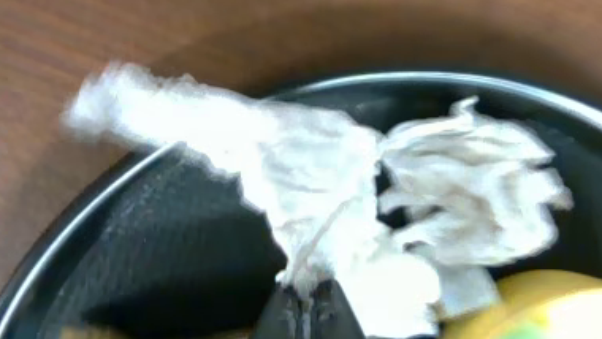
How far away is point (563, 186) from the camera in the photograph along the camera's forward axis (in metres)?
0.225

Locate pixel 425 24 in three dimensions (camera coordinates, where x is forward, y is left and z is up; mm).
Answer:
(211, -52, 61)

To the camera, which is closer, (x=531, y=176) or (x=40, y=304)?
(x=531, y=176)

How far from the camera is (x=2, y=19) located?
0.199 metres

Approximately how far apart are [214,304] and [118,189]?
6.6 centimetres

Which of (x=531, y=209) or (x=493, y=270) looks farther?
(x=493, y=270)

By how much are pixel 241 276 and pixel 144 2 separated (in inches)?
4.72

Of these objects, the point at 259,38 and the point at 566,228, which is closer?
the point at 259,38

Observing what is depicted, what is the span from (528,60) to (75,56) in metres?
0.190

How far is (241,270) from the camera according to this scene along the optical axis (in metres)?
0.223

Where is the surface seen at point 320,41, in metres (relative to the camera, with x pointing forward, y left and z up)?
(0.210, -0.008, 0.053)

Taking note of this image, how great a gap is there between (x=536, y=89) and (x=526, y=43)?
0.031m

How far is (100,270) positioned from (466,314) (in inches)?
5.82

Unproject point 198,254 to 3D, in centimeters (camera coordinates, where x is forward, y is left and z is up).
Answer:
(22.0, 4.3, -3.5)

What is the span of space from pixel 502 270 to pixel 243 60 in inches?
5.53

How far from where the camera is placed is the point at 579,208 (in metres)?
0.228

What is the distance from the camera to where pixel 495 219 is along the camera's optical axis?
0.625ft

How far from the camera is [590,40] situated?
218 mm

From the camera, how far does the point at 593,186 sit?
0.741 ft

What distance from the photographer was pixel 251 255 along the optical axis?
0.222 m

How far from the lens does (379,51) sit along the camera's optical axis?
0.696 feet
